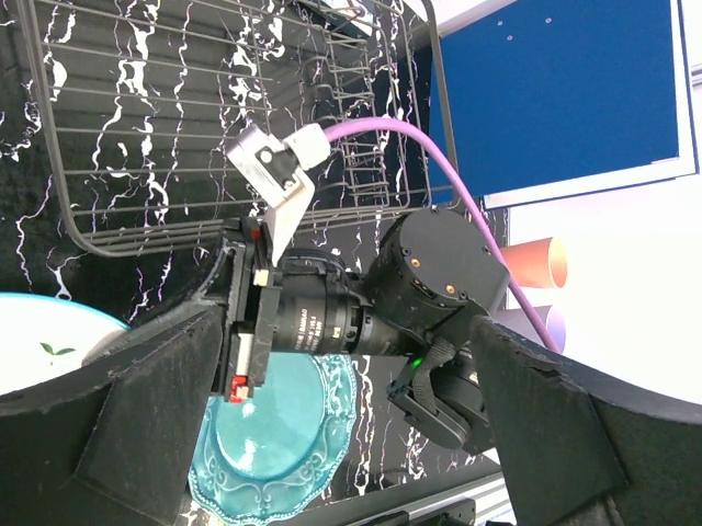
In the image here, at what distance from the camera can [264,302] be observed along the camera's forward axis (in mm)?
236

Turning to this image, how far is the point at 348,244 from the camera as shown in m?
0.530

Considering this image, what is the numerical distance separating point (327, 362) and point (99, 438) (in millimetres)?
408

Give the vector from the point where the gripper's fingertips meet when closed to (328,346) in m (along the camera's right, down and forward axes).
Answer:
(-0.013, 0.031, 0.120)

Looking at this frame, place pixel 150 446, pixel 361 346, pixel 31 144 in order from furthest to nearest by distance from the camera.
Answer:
pixel 31 144 → pixel 361 346 → pixel 150 446

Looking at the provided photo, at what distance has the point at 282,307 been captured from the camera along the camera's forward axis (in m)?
0.254

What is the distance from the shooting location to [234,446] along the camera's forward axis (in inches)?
15.63

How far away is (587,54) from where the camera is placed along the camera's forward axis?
51.8 cm

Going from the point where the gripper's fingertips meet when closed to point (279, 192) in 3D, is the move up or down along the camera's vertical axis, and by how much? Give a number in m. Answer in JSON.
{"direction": "up", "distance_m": 0.060}

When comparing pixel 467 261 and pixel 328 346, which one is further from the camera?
pixel 328 346

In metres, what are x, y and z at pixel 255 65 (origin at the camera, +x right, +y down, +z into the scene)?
(-0.103, -0.213, 0.448)

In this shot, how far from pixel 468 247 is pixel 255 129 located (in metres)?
0.131

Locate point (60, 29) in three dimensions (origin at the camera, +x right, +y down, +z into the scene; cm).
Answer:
(-22.3, -18.2, 32.4)

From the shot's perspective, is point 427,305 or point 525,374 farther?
point 427,305

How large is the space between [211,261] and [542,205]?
823 millimetres

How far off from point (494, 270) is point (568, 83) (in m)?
0.425

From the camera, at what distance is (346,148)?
0.538 metres

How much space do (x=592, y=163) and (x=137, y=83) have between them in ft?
1.594

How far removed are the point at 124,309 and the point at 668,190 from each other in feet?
2.834

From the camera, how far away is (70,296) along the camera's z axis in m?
0.318

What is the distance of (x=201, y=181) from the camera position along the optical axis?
39.7cm

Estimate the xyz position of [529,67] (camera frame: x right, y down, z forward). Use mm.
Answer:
(237, -268, 569)

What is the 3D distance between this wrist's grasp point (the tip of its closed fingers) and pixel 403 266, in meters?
0.076

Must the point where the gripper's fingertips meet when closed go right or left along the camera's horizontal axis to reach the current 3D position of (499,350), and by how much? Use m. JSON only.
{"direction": "right", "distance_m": 0.044}

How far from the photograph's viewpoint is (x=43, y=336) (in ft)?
0.785

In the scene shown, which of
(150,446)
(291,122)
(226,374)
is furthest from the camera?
(291,122)

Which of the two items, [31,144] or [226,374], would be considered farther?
[31,144]
